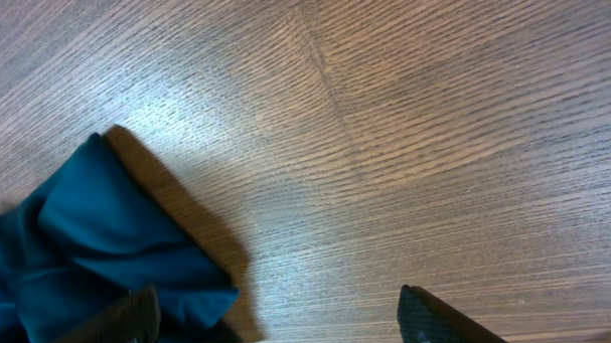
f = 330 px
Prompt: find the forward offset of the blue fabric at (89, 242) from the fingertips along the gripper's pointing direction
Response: 0.110 m

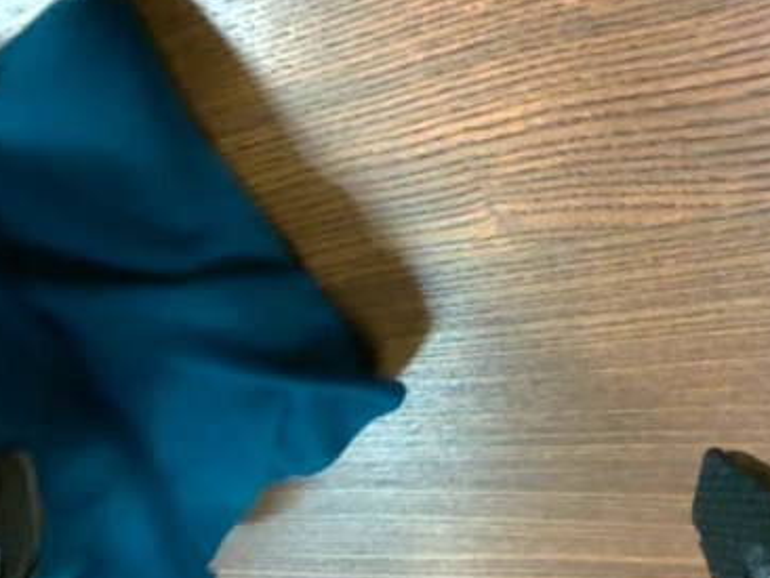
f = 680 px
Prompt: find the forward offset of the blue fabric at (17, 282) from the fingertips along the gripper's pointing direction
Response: 0.093 m

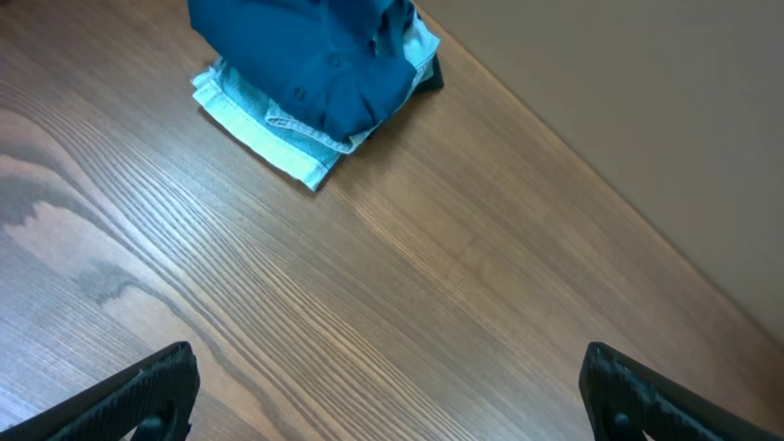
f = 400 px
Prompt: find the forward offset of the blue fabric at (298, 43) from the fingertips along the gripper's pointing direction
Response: 0.422 m

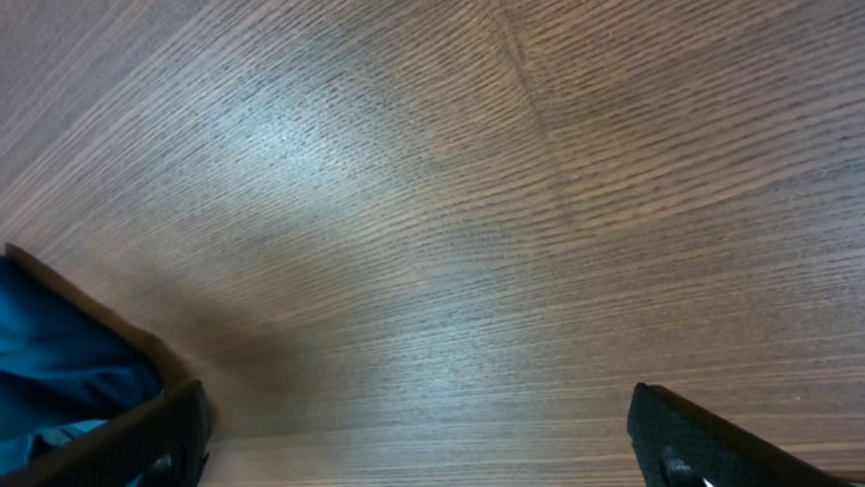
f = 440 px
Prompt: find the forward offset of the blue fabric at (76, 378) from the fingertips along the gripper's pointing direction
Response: 0.157 m

